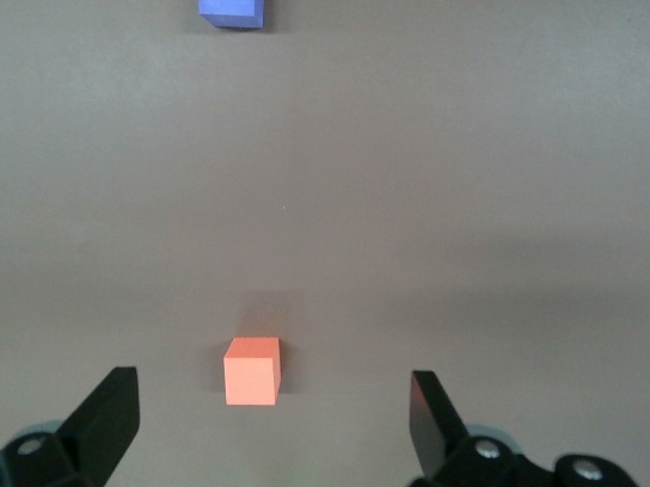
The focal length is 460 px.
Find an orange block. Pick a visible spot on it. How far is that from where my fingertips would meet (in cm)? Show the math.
Where the fingertips would meet: pixel (278, 378), depth ≈ 16.4 cm
Orange block: pixel (251, 358), depth ≈ 55.9 cm
Forward = object depth - fingertip depth = 55.9 - 16.4 = 39.5 cm
Right of the fingertips ≈ -5.9 cm
Down from the fingertips ≈ 12.0 cm
Distance = √(forward² + right² + down²) = √(39.5² + (-5.9)² + 12.0²) = 41.7 cm
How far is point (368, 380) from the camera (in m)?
0.62
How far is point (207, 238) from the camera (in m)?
0.59
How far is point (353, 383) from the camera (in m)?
0.62
